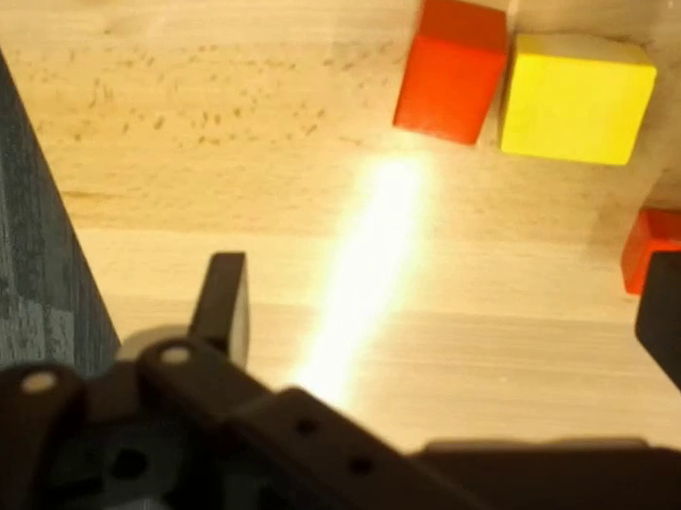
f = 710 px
closer one? point [625, 327] / point [217, 394]
[a] point [625, 327] [b] point [217, 394]
b

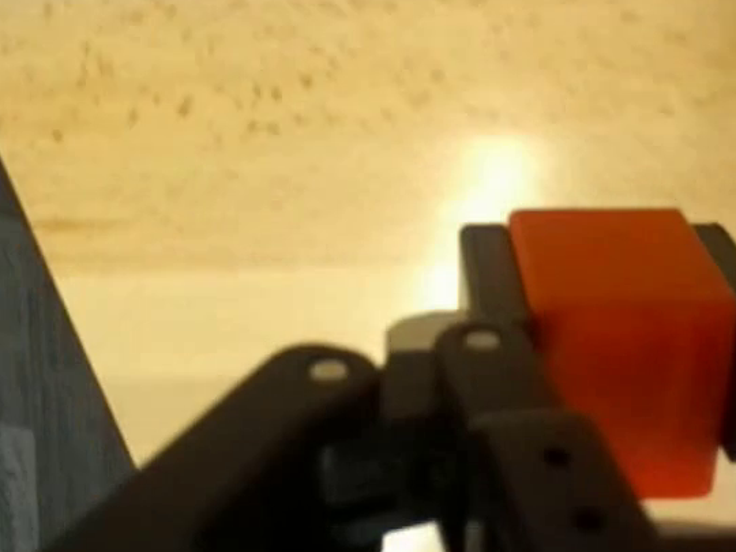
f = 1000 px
closer one? point [105, 436] / point [631, 127]
[a] point [631, 127] [b] point [105, 436]
a

